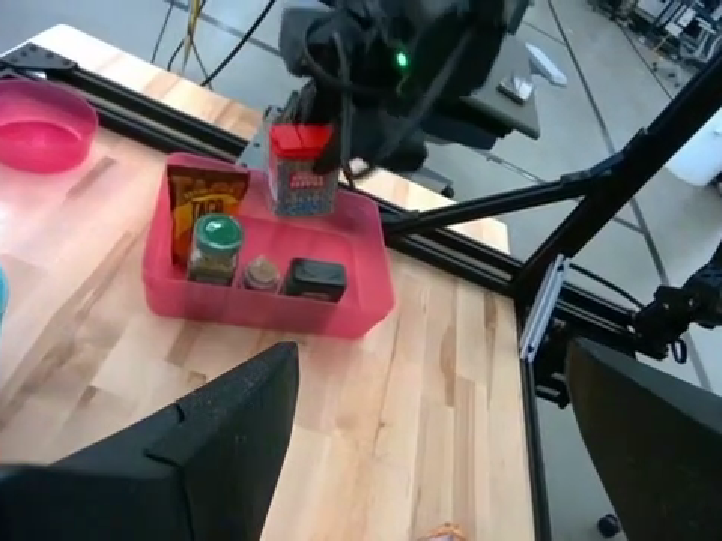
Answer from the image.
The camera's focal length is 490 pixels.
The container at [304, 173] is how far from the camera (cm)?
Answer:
46.6 centimeters
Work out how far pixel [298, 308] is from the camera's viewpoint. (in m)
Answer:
0.503 meters
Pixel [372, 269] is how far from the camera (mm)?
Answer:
586 millimeters
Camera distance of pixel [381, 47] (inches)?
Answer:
14.6 inches
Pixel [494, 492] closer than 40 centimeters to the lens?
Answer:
nope
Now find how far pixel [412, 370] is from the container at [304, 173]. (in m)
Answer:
0.257 meters
